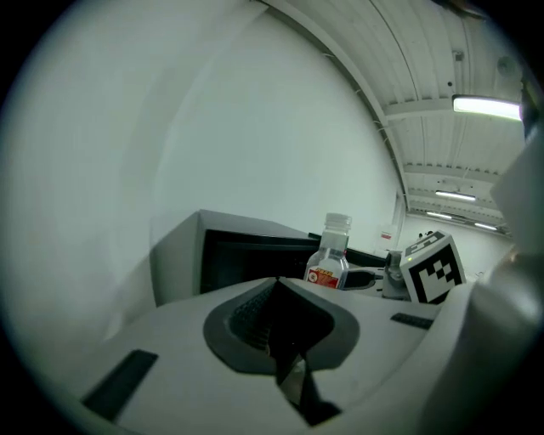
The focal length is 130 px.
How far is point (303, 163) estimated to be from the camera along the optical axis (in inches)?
29.29

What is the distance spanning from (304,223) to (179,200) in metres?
0.707

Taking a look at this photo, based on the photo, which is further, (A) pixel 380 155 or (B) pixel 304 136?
(A) pixel 380 155

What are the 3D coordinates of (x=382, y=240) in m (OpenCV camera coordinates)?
(1.872, 0.438, 1.785)

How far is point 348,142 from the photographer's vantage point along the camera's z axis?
974mm

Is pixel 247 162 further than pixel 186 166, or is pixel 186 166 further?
pixel 247 162

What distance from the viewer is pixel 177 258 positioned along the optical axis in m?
0.469

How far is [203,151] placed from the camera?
0.458 meters

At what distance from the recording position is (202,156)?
0.461m

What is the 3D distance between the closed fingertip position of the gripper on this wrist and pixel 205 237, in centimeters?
15.7

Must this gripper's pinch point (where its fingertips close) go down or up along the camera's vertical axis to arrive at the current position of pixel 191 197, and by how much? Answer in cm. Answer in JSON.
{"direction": "up", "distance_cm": 12.2}

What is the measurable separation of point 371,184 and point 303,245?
1.608 m

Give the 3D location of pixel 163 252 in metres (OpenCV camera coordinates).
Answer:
(-0.459, 0.162, 0.436)

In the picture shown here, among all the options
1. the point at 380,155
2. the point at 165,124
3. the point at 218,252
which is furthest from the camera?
the point at 380,155

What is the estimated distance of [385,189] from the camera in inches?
67.88

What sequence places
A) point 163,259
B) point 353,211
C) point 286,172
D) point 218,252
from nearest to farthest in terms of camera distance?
point 218,252 < point 163,259 < point 286,172 < point 353,211

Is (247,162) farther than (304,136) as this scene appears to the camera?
No

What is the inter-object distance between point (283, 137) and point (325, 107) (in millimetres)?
538

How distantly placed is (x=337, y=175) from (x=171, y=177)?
106.0 cm

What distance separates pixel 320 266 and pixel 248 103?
0.727m

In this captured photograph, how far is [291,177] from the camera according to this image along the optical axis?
0.714 m

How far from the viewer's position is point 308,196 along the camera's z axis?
80.4 cm

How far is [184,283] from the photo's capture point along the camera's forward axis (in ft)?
1.616

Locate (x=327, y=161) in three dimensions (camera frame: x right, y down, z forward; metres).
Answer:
(0.402, -0.385, 0.857)

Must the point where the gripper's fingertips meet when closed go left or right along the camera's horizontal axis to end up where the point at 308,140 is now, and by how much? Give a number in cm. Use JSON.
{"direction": "right", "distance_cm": 21.8}

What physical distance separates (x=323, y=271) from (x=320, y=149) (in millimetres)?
857

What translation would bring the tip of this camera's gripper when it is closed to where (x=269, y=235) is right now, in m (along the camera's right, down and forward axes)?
(-0.014, -0.006, 0.175)
